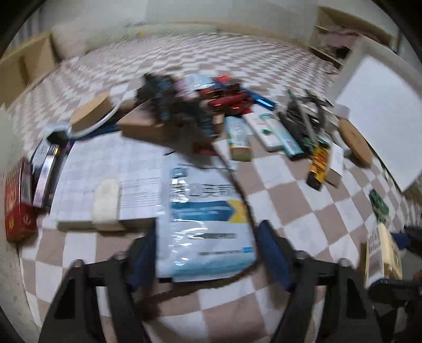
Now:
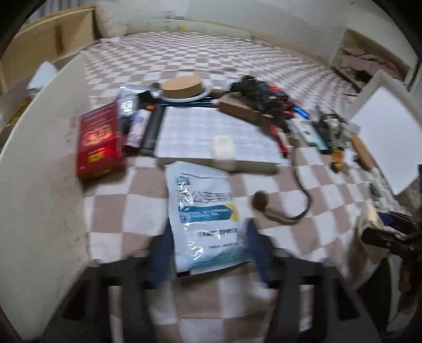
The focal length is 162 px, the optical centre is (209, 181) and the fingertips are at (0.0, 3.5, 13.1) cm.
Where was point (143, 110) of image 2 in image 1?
[49, 157]
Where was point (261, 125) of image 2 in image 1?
[177, 143]
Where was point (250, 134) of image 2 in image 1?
[152, 166]
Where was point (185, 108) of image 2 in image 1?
[88, 141]
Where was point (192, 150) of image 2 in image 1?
[76, 208]
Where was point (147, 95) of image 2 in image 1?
[54, 137]
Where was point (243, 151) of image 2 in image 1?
[130, 202]
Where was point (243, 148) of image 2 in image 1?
[133, 195]
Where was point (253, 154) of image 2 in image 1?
[144, 203]
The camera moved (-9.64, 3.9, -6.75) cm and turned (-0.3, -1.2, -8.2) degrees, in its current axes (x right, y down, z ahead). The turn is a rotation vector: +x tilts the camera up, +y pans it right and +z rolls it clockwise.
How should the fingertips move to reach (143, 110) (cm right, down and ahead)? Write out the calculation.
Match in image 1: (49, 157)
Lens distortion: too large to triangulate
Depth by eye: about 19.4 cm
Right of the camera: about -9.0 cm
Down from the camera: about -9.7 cm
Offset = (right, down, depth) - fingertips = (-9.0, -9.7, 19.4) - (0.0, 3.5, 13.1) = (-9.0, -13.2, 6.3) cm
Between the fingers? no
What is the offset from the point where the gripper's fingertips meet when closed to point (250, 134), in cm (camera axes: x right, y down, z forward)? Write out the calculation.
Match in image 1: (152, 166)
Lens distortion: small
Corrected for the turn = (152, 166) rotated by (0.3, 1.2, 8.2) degrees = (158, 158)
Shift in x = 158 - 250 = -92 px
Pixels from centre = 158 - 209 = -51 px
Depth = (focal length * move right - pixels from centre * move ahead) / shift = (162 * (-9.64) - (-51) * (-6.75)) / (-92) = (-1561.68 - 344.25) / (-92) = -1905.93 / (-92) = 20.7 cm
Right of the camera: about 5.5 cm
Down from the camera: about -6.2 cm
Offset = (right, down, depth) - fingertips = (5.5, -6.2, 20.7) - (0.0, 3.5, 13.1) = (5.5, -9.7, 7.6) cm
Between the fingers? no
